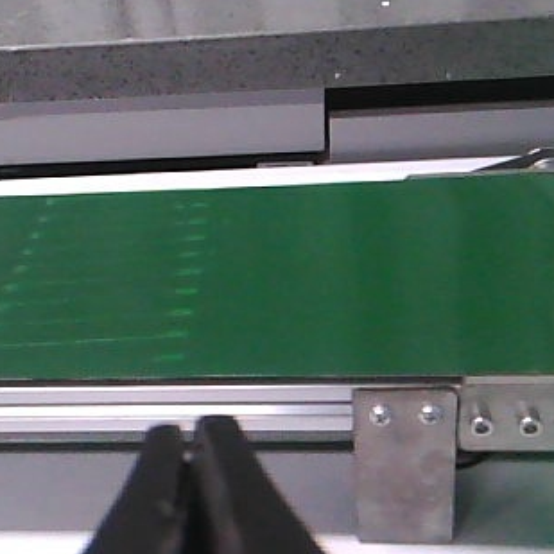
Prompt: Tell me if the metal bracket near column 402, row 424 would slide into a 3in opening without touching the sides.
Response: yes

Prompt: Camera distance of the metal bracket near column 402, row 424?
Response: roughly 0.288m

